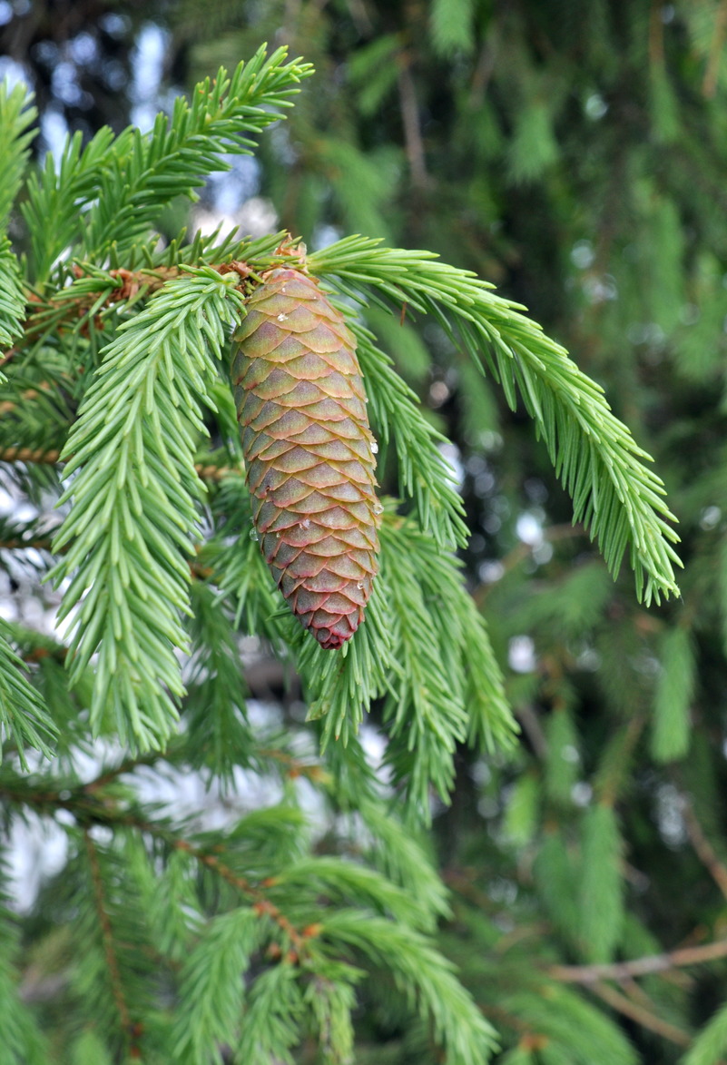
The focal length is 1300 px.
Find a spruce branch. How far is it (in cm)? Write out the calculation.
Position in the image: (142, 503)
Edge pixels: (121, 733), (171, 281)
Size in pixels = sqrt((171 - 121)**2 + (733 - 281)**2) = 455 px
Real size ~ 12.0 cm
Distance = focal length * real size / size in pixels = 1300 * 12.0 / 455 = 34.3 cm
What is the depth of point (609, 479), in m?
0.398
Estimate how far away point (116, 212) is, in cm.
44.8
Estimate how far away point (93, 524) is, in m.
0.333
